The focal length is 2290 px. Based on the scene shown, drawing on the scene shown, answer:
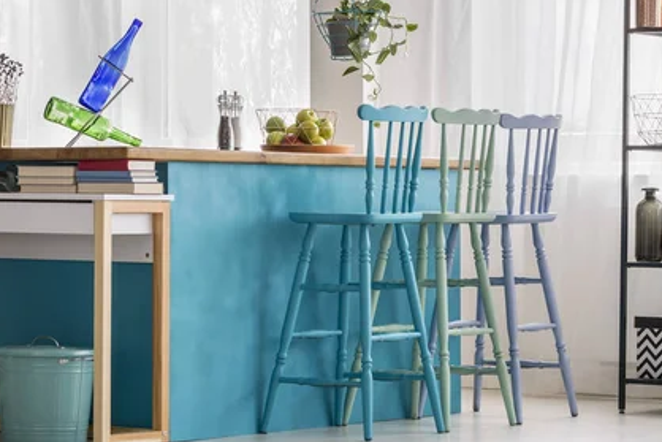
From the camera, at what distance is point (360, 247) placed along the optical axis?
6.80 meters

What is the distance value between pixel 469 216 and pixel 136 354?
1198 mm

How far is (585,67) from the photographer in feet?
28.7

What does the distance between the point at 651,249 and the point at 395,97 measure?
1.74 metres

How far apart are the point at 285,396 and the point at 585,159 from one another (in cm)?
205

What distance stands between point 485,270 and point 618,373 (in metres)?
1.37

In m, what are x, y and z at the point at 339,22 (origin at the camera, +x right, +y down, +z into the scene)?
(0.03, -0.71, 8.17)

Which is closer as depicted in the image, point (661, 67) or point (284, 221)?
point (284, 221)

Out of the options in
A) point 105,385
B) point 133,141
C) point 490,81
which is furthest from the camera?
point 490,81

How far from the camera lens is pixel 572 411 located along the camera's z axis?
7.71 meters

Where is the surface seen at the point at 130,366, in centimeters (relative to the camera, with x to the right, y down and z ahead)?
(-58, 42, 665)

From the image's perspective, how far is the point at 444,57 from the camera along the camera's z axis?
9.28 meters

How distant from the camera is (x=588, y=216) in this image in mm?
8693

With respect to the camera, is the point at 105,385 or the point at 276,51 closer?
the point at 105,385

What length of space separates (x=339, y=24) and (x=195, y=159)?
5.57ft

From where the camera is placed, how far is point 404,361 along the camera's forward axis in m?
7.74

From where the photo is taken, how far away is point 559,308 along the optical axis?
8.75m

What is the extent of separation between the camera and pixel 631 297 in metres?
8.57

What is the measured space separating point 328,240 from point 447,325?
0.46 m

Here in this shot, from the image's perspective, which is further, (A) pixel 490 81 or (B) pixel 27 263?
(A) pixel 490 81

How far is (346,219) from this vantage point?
674 cm

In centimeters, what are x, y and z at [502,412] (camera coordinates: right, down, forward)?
(59, 66, 789)

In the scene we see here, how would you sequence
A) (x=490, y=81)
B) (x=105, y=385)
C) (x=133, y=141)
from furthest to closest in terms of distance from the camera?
(x=490, y=81) > (x=133, y=141) > (x=105, y=385)
